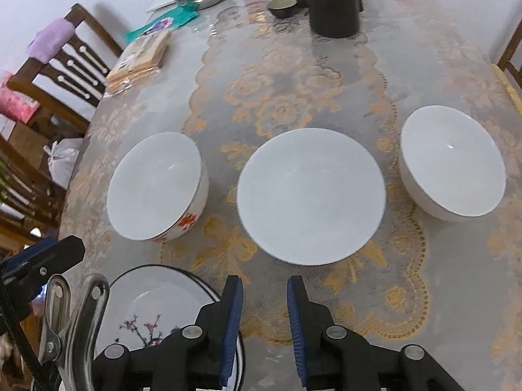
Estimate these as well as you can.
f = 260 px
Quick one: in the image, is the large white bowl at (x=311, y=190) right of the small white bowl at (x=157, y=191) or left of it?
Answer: right
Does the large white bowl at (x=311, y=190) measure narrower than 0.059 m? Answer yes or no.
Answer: no
